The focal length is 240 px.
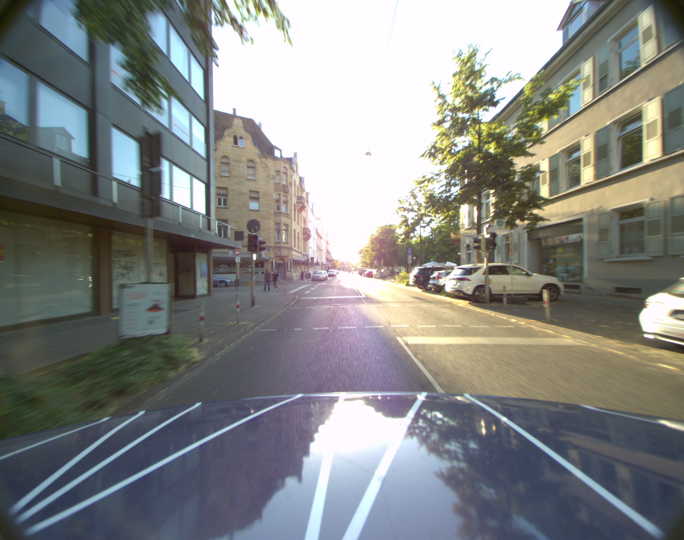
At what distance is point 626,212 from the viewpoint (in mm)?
10631

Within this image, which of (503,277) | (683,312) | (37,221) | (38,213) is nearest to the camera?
(683,312)

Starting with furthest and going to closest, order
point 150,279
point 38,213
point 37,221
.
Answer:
1. point 150,279
2. point 37,221
3. point 38,213

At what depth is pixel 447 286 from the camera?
1215cm

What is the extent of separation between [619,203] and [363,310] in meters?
12.5

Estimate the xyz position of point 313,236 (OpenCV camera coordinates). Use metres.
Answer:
(-6.89, -8.24, 54.78)

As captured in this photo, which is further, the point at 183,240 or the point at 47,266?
the point at 183,240

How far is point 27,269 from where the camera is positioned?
18.9ft

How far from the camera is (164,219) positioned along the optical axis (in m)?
10.1

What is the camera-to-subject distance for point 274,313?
9.67 meters

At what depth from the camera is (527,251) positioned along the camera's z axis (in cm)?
1620

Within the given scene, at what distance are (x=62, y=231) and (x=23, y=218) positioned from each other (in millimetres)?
898

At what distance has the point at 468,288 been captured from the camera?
10.6 meters

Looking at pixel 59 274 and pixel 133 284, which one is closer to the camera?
pixel 59 274

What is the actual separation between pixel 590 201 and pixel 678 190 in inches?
127

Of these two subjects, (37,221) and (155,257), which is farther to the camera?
(155,257)

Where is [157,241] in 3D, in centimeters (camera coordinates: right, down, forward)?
(-752, -126, 970)

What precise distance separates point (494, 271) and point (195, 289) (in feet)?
47.1

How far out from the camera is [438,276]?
15.2m

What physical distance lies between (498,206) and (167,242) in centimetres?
1531

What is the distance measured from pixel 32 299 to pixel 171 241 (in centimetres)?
457

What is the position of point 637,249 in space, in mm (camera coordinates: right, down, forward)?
(12783, -990, 10429)

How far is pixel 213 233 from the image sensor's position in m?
13.7
